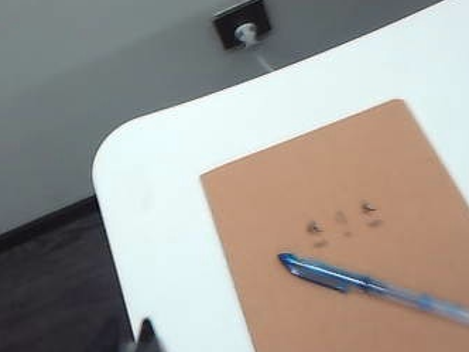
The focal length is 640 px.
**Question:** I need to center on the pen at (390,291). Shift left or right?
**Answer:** right

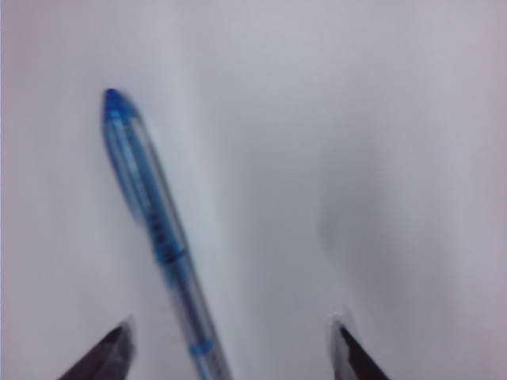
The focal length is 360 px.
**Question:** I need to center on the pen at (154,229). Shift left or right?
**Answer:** left

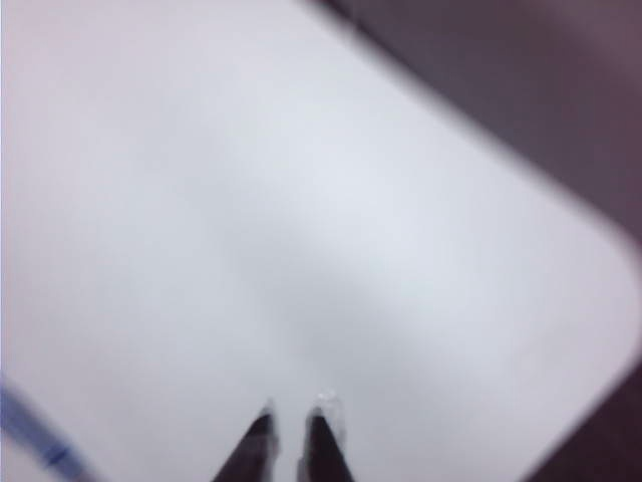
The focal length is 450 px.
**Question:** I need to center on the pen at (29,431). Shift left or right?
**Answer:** left

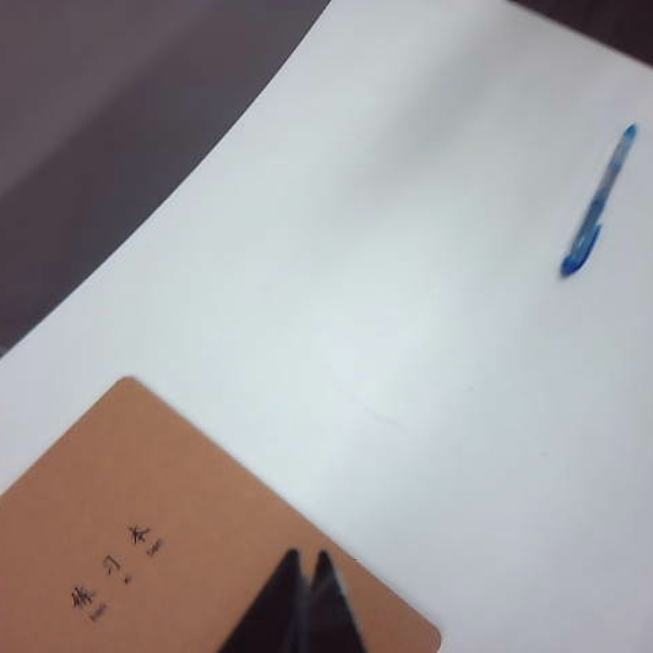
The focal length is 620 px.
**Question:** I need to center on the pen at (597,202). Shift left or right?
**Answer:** right

